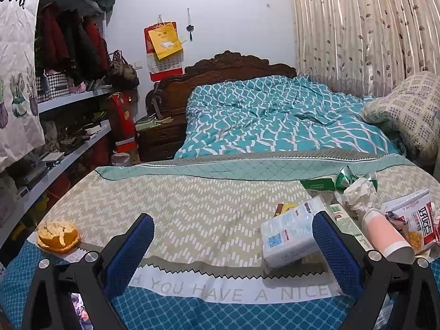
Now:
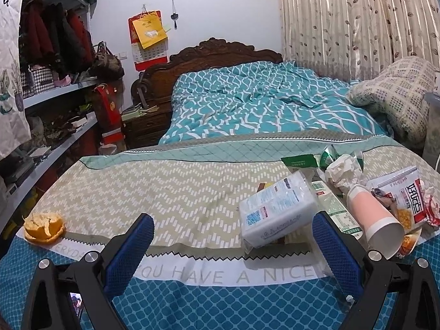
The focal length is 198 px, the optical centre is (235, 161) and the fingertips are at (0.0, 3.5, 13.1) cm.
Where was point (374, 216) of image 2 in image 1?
[388, 240]
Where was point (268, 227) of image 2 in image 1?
[288, 249]
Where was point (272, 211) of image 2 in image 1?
[293, 234]
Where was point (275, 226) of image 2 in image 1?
[296, 249]
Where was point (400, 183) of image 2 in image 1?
[413, 206]
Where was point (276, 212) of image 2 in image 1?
[296, 235]
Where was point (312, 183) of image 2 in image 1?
[330, 206]
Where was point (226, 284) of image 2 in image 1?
[245, 301]
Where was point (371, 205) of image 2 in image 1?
[385, 229]
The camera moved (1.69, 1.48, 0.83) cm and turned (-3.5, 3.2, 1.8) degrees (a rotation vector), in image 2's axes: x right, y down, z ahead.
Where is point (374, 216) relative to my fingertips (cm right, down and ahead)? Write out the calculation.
Same point in image 1: (388, 240)
Lens distortion: too large to triangulate
Estimated depth ≈ 16.6 cm
Right of the camera ≈ 14.8 cm
Down from the camera ≈ 5.8 cm
Offset = (right, down, depth) - fingertips = (14.8, 5.8, 16.6) - (0.0, 3.5, 13.1) = (14.8, 2.3, 3.5) cm
If I closed now, would that point be between the fingertips? no
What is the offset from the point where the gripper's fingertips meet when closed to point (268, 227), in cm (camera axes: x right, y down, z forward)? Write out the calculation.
Same point in image 1: (288, 249)
Lens distortion: too large to triangulate
Estimated depth ≈ 20.9 cm
Right of the camera ≈ 3.6 cm
Down from the camera ≈ 7.2 cm
Offset = (right, down, depth) - fingertips = (3.6, 7.2, 20.9) - (0.0, 3.5, 13.1) = (3.6, 3.7, 7.8) cm
If I closed now, would that point be between the fingertips? no
